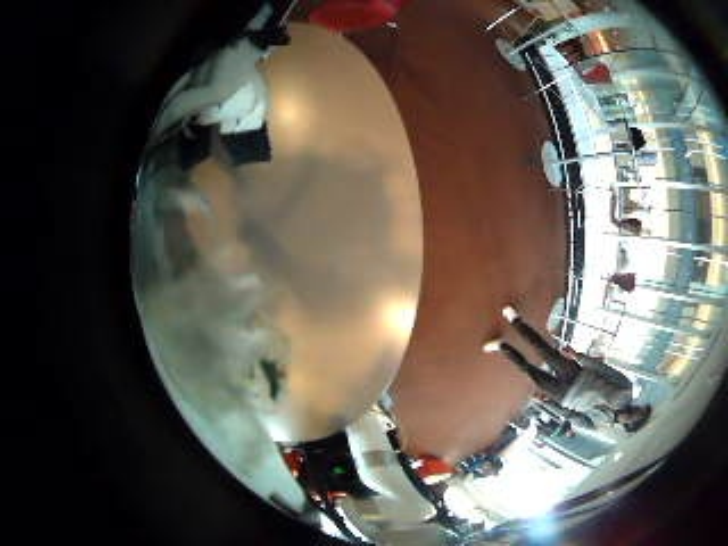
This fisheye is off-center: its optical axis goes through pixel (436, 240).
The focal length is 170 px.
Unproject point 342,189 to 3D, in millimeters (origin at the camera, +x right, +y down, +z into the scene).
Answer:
(-111, -59, 180)

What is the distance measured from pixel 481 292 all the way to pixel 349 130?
1433mm

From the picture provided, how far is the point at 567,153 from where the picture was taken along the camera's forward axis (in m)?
1.868

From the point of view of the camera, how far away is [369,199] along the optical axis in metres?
0.196

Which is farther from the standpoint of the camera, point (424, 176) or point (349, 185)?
point (424, 176)

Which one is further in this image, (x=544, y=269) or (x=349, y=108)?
(x=544, y=269)

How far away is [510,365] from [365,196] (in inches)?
100.55

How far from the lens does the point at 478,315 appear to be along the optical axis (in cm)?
140.7

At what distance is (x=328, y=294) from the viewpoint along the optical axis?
18.1 centimetres

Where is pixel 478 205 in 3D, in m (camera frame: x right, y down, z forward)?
(0.325, -0.269, 1.295)

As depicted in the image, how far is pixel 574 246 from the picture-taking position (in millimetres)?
2139

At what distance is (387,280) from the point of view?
0.711ft

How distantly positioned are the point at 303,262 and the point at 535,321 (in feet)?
8.383

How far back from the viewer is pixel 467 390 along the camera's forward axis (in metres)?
1.469

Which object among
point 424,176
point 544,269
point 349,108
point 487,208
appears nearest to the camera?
point 349,108

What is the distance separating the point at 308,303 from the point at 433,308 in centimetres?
109.3

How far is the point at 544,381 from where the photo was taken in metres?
0.869

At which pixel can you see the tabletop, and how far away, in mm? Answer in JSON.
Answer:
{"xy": [342, 205], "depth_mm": 182}
